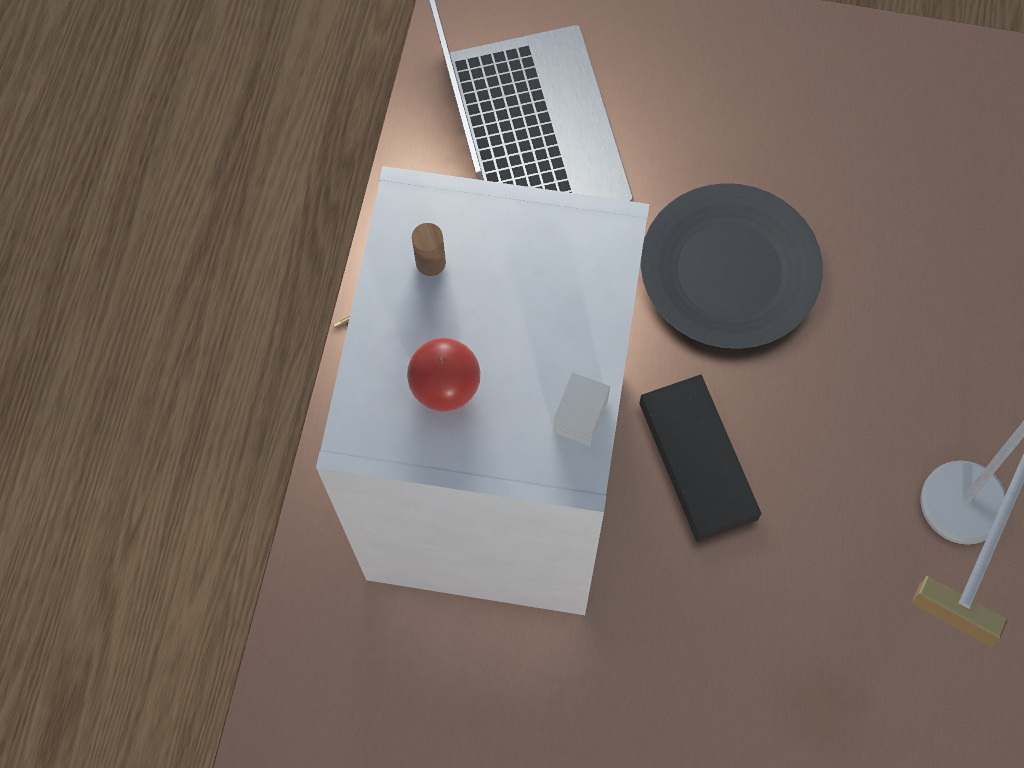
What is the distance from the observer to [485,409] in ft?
4.797

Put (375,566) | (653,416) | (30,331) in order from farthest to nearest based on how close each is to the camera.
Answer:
(30,331) → (653,416) → (375,566)

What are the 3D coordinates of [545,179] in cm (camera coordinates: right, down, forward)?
(4.7, -28.8, 208.3)

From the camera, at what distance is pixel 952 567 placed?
1896mm

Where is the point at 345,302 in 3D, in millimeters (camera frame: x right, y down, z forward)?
(-229, -112, 2034)

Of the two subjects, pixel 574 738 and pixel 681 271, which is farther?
pixel 681 271

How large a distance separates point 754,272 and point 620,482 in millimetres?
356

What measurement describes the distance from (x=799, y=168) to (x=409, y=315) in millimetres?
825

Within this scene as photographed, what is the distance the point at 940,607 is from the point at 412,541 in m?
0.572

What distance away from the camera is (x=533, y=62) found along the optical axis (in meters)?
2.150

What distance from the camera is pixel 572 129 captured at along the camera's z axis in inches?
83.15

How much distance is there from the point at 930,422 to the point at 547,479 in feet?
2.441

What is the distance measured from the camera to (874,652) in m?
1.859

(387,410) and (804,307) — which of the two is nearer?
(387,410)

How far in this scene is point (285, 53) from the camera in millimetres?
3076

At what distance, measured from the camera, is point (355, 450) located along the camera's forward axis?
144.8 centimetres

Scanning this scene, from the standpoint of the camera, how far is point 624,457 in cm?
195.2
